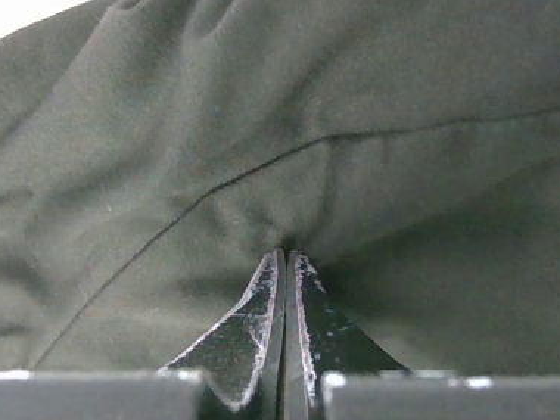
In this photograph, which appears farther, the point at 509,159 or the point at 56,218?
the point at 56,218

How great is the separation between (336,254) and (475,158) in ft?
0.133

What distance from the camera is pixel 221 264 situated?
146mm

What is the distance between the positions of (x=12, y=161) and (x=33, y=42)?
0.032 metres

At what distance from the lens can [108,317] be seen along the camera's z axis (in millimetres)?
160

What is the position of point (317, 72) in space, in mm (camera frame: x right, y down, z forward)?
(8, -31, 127)

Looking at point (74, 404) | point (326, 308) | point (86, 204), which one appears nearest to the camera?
point (74, 404)

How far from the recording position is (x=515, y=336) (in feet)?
0.459

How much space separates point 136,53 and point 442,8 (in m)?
0.071

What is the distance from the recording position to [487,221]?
134mm

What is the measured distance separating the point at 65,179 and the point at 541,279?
121 mm

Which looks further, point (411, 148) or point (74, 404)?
point (411, 148)

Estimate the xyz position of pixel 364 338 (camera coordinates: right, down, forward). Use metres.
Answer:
(0.014, 0.020, 0.092)

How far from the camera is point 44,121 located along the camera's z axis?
0.483 feet

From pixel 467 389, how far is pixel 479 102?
100mm

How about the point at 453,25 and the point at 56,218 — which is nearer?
the point at 453,25

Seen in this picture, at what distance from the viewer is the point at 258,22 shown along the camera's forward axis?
0.412 ft

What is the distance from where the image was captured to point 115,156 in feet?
0.478

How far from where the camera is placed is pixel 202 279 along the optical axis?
149 mm

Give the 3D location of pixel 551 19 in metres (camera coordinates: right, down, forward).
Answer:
(0.056, -0.039, 0.115)

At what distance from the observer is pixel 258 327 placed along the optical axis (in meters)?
0.096

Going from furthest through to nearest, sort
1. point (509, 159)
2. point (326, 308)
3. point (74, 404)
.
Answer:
point (509, 159) → point (326, 308) → point (74, 404)
